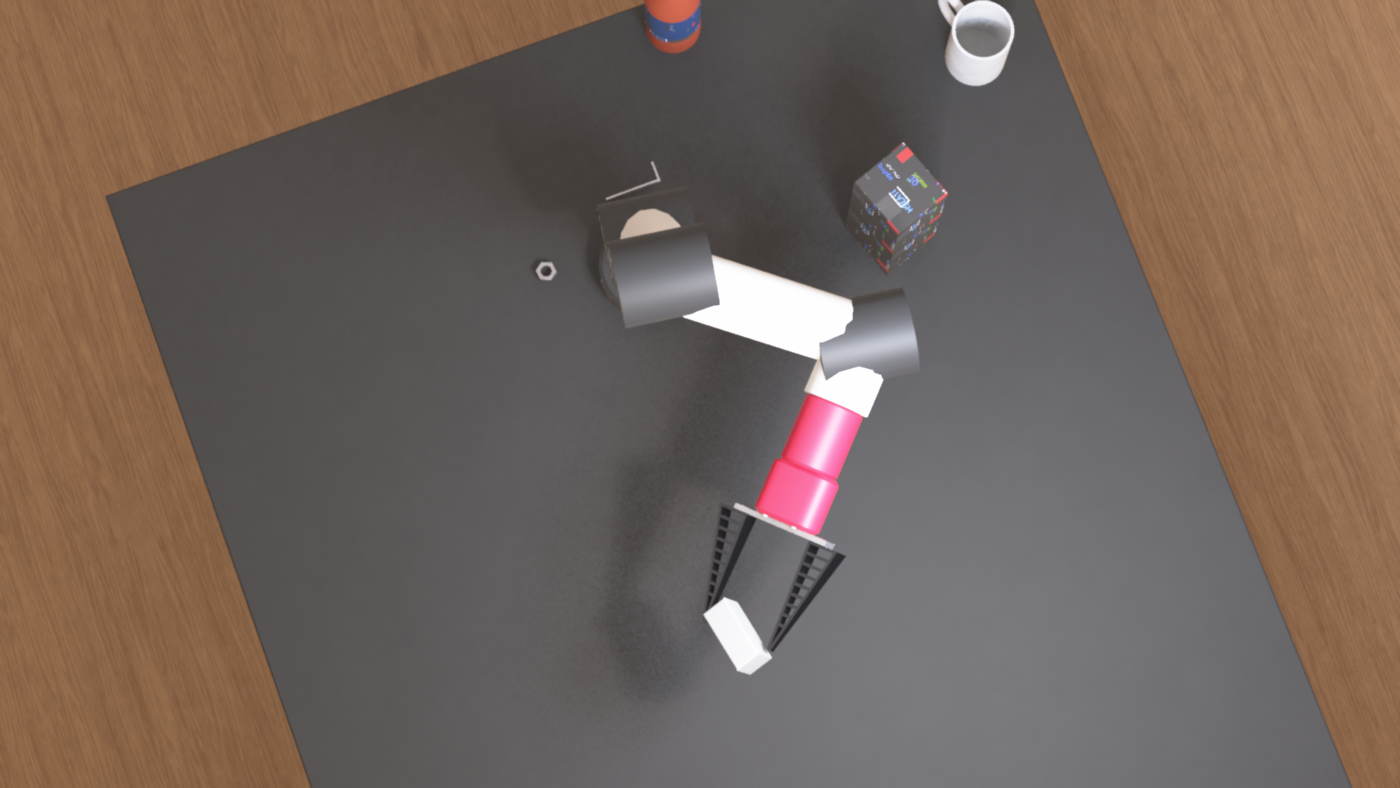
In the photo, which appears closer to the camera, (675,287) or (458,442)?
(675,287)

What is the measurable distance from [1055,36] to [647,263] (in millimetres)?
1582

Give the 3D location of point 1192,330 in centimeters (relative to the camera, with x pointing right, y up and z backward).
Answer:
(68.5, 8.8, -435.1)

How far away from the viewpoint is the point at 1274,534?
4302 millimetres

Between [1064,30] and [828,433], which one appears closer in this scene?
[828,433]

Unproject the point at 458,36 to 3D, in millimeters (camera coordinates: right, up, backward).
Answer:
(-342, 506, -4425)

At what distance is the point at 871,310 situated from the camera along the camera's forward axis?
120.68 inches

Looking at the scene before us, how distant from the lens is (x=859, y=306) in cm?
306.9

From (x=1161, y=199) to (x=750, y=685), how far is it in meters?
1.346

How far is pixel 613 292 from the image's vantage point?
336.2 cm

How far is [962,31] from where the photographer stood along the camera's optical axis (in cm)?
344.0

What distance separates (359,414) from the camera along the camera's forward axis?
3.375 m

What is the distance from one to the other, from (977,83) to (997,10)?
0.103 metres

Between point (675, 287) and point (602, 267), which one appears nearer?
point (675, 287)

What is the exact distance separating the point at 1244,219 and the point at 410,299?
146.4 centimetres

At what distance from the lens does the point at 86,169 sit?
14.409 ft

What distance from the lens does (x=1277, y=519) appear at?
14.125 feet

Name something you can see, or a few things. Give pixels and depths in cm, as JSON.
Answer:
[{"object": "hex key", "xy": [640, 186], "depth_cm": 341.5}, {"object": "box", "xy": [895, 208], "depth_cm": 319.9}]
